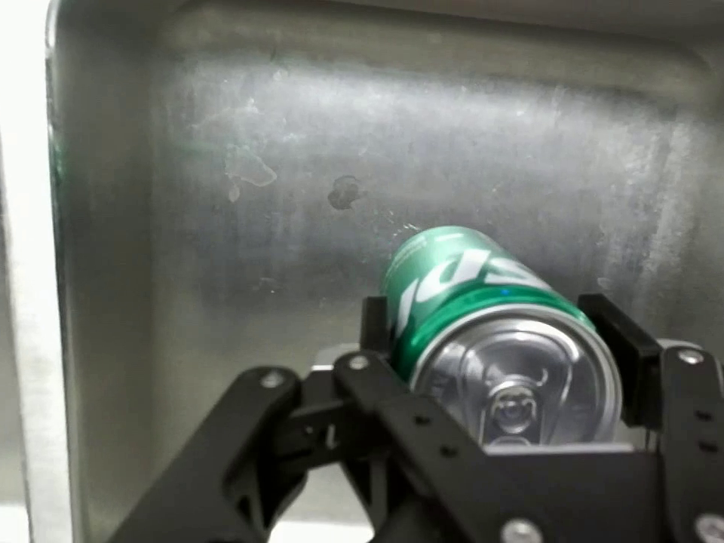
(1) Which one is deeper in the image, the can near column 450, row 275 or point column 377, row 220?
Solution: That would be point column 377, row 220.
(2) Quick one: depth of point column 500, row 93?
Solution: I'd say 35.1 cm.
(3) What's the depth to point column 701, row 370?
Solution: Approximately 11.7 cm.
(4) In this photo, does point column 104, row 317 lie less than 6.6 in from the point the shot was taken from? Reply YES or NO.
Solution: NO
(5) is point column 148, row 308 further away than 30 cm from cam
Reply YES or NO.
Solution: YES
